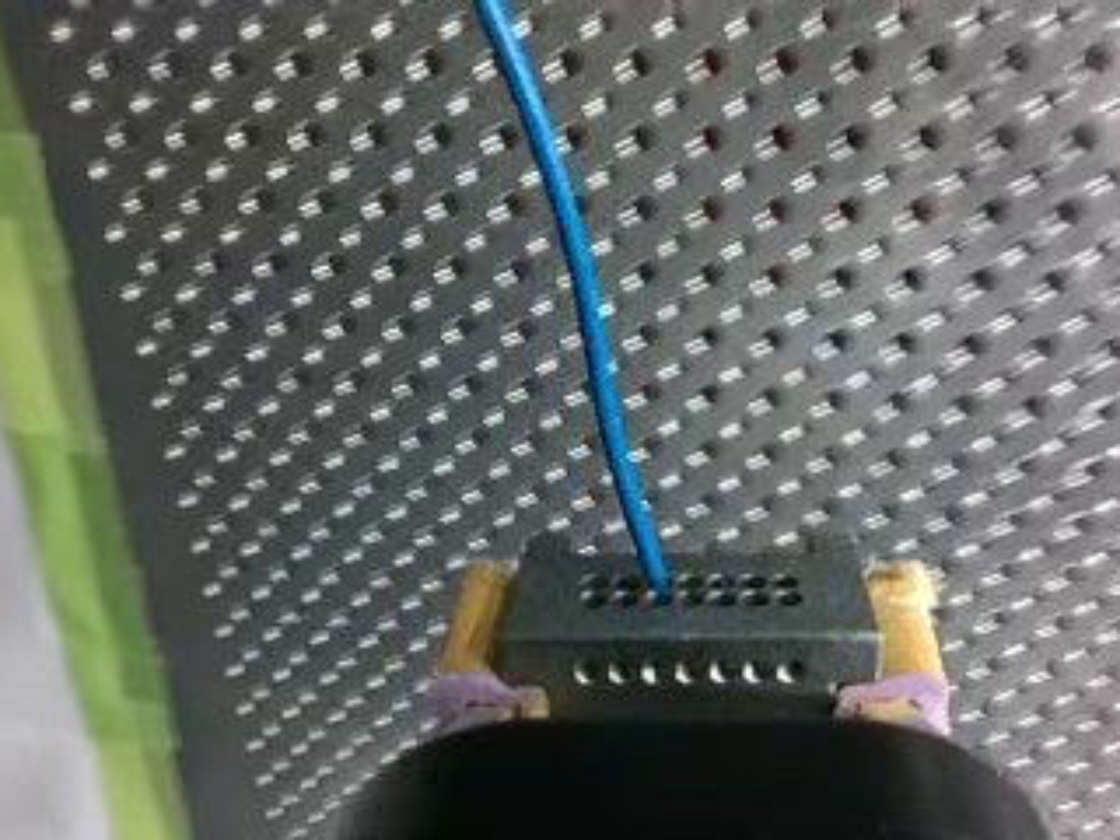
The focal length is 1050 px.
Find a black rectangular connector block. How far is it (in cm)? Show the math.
Location: (687, 607)
Endpoints: (495, 626), (876, 626)
Size in the image = 876 - 495 = 381 px
True size ≈ 3.9 cm
Depth = focal length × true size / size in the image = 1050 × 3.9 / 381 = 10.7 cm
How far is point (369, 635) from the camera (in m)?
0.40
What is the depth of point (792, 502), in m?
0.35
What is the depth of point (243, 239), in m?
0.33
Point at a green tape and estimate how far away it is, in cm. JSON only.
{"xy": [22, 351], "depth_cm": 36.4}
